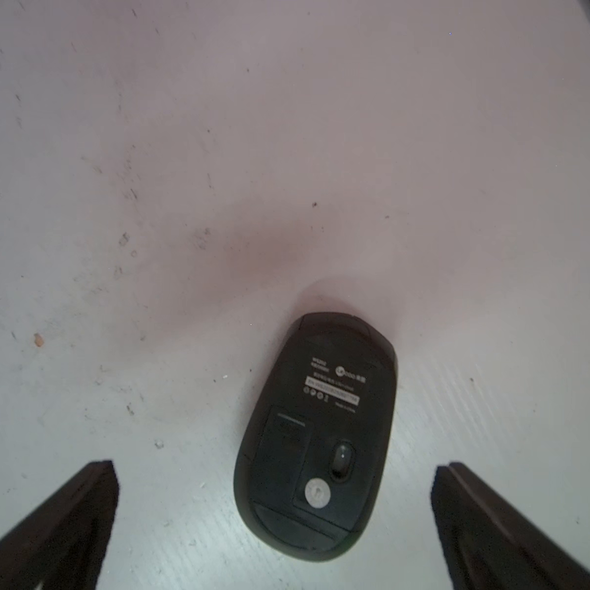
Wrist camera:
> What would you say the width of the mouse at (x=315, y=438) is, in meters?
0.059 meters or so.
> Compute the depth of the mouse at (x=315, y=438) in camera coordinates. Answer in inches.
Its depth is about 5.4 inches.
